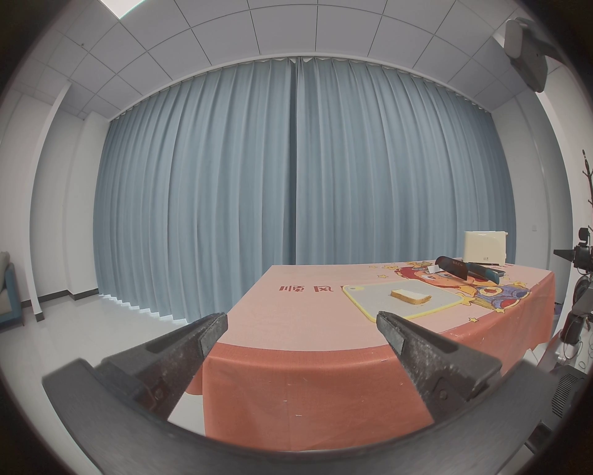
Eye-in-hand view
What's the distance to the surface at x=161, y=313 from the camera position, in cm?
130.4 cm.

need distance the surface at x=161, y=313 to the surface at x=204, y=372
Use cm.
186.3 cm.

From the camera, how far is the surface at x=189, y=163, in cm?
126.5 cm.

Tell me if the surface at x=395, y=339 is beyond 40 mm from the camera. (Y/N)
Y.

